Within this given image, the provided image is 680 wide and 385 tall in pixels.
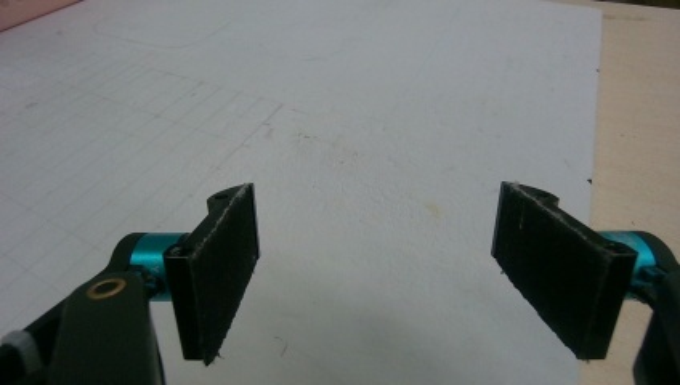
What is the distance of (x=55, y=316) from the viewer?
62 millimetres

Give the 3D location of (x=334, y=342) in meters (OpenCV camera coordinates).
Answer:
(-0.002, 0.060, 0.140)

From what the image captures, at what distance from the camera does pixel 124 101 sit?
0.27 meters

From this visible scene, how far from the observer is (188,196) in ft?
0.64

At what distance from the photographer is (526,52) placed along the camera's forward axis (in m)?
0.28

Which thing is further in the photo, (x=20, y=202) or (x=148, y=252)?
(x=20, y=202)

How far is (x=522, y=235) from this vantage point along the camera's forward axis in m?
0.09

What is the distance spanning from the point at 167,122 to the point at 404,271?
0.19 meters

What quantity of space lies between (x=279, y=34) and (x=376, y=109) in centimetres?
15.0

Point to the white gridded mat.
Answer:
(361,121)

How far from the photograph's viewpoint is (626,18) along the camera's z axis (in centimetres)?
35.9

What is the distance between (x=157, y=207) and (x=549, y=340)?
0.20 meters

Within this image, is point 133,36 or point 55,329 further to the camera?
point 133,36

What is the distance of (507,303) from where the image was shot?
14.6cm

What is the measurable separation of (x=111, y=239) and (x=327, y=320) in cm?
12.1

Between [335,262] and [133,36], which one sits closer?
[335,262]

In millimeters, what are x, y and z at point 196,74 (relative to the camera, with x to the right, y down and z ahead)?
(-118, -97, 286)

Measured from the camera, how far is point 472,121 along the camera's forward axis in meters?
0.23
